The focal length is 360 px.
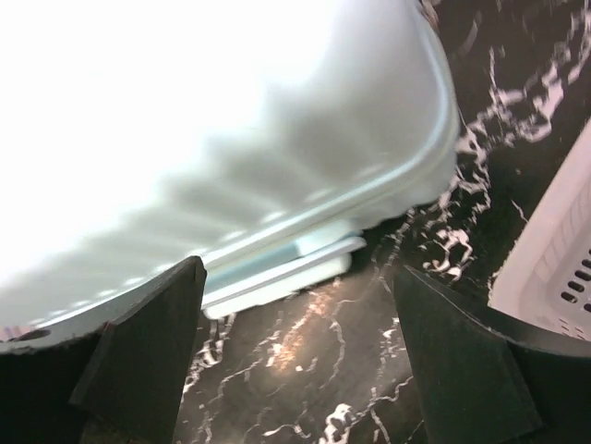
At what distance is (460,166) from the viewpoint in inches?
12.58

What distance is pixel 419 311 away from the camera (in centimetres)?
11.6

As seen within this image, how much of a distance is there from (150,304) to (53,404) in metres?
0.040

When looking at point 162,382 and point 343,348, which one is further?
point 343,348

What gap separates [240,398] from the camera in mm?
386

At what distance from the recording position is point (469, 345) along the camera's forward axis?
3.19 inches

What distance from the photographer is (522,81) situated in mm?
306

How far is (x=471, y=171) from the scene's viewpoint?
12.40 inches

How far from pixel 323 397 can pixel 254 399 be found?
0.079 m

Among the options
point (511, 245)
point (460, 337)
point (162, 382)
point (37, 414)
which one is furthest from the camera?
point (511, 245)

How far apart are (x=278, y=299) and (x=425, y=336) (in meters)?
0.279

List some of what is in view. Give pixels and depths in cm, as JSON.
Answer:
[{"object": "table", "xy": [295, 371], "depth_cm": 36.3}]

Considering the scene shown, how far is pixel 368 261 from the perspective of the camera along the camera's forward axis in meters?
0.345

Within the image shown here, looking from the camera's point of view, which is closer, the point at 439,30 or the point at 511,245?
the point at 511,245

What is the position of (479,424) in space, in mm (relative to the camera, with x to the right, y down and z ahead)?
(39, 43, 77)

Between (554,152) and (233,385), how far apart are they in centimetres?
37.7

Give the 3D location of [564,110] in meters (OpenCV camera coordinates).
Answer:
(0.216, -0.094, 0.290)

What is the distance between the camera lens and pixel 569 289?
271 millimetres
